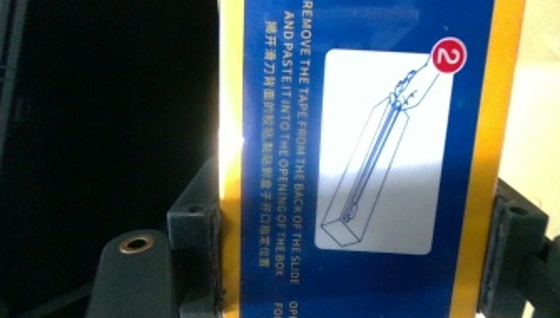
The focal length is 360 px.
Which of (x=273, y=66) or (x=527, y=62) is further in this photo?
(x=527, y=62)

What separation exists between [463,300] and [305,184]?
4.4 centimetres

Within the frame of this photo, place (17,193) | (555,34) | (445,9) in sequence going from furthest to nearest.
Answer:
(17,193), (555,34), (445,9)

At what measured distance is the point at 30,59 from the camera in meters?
0.827

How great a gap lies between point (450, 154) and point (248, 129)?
1.63 inches

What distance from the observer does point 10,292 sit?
885 millimetres

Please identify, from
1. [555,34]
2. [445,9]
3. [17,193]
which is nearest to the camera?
[445,9]

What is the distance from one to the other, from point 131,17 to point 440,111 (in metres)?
0.966

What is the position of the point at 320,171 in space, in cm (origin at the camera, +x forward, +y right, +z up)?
(7.5, 0.8, -0.3)

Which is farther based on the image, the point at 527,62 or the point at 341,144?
the point at 527,62

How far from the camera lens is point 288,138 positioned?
74 mm

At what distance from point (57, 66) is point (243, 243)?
940mm

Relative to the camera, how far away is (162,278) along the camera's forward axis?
0.062 m

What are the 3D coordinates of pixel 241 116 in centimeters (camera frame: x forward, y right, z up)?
(7.4, -0.8, 0.9)

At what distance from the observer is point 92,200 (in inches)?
36.31

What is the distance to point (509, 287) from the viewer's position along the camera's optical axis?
7.2 cm

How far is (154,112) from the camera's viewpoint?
0.944 metres

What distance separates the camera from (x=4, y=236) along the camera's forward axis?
860 millimetres

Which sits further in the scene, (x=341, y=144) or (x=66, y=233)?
(x=66, y=233)

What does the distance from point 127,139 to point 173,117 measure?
0.401 feet

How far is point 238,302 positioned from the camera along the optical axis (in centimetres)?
8.2

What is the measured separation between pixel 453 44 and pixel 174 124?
37.55 inches

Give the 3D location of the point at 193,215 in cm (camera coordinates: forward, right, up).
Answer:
(7.2, -1.7, -1.1)
